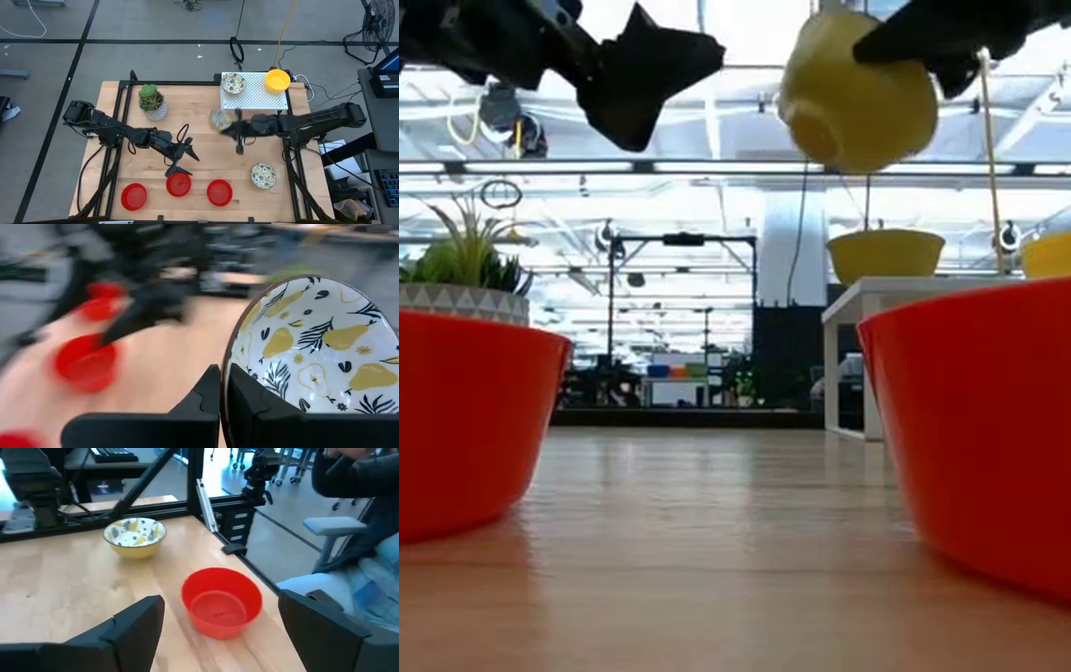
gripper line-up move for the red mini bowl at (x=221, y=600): Right by 1 inch, down by 5 inches
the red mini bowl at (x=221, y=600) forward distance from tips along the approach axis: 8 inches
